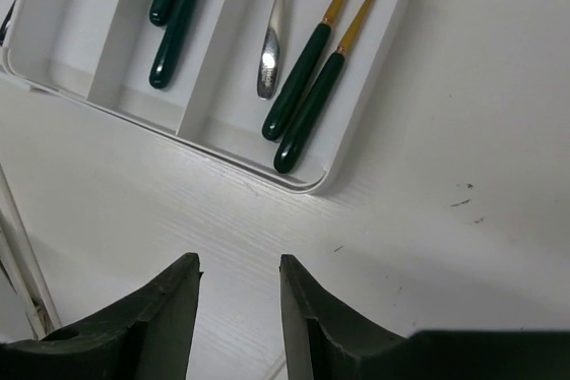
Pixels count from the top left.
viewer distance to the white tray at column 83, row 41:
32.7 centimetres
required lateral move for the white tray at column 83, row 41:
left
